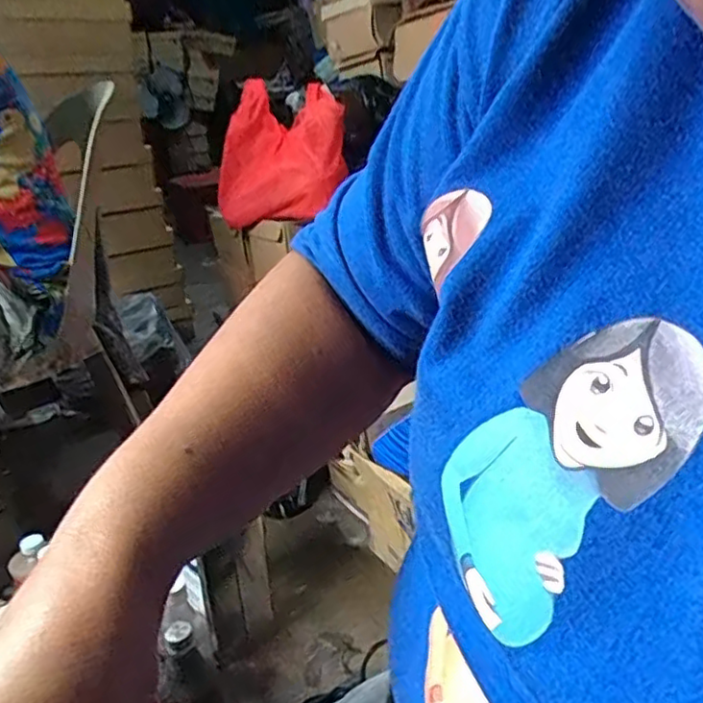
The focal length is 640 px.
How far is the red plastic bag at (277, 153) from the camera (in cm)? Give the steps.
Endpoints: (250, 78), (250, 227)
Real size ≈ 27.1 cm
Size in pixels = 227 − 78 = 149 px
Distance from the camera = focal length × real size / size in pixels = 640 × 27.1 / 149 = 116.4 cm
